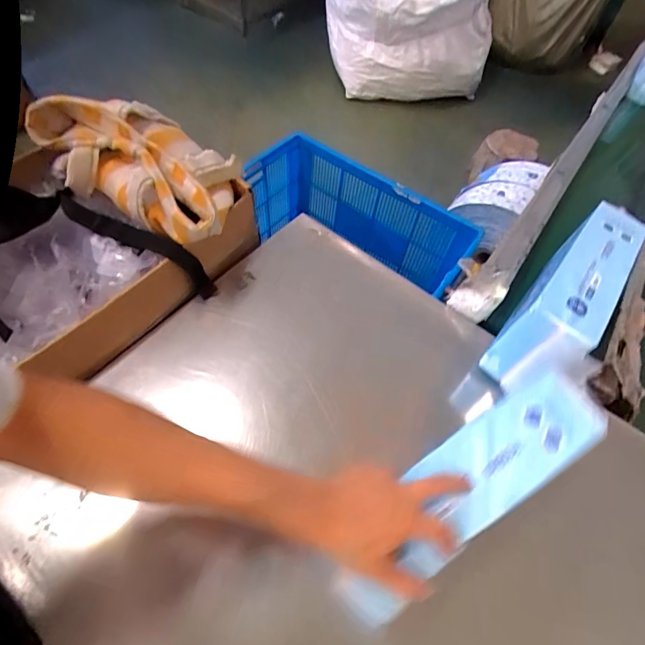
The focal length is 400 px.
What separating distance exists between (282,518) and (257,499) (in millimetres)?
27

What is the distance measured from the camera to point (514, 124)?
234.2 cm

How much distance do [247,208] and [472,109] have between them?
212.3 cm

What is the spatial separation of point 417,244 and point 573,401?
3.377 ft

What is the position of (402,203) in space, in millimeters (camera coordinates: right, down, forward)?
(270, -403, 1362)

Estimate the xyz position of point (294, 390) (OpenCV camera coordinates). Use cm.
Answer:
(-4.5, 10.7, 63.5)

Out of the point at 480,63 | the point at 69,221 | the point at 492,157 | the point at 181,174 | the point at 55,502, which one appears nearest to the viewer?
the point at 55,502

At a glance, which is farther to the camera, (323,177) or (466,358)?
(323,177)

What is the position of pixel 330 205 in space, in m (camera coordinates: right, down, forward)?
(0.032, -0.452, 1.553)

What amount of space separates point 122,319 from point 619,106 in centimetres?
172.4

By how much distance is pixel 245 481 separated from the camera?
1.109ft

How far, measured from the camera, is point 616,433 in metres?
0.665

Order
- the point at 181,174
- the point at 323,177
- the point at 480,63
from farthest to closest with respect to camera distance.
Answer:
the point at 480,63
the point at 323,177
the point at 181,174

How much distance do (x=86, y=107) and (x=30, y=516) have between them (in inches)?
23.40

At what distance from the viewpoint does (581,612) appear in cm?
63.9

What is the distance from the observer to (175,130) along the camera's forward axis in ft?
2.392

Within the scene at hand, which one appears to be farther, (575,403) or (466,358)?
(466,358)

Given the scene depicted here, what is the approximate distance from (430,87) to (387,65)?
31.9cm

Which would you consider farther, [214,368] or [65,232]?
[65,232]

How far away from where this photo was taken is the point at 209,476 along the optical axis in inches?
13.13

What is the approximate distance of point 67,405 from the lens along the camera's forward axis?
12.27 inches

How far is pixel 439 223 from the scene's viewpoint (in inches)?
52.18

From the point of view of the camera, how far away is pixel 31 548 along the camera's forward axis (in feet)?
1.654
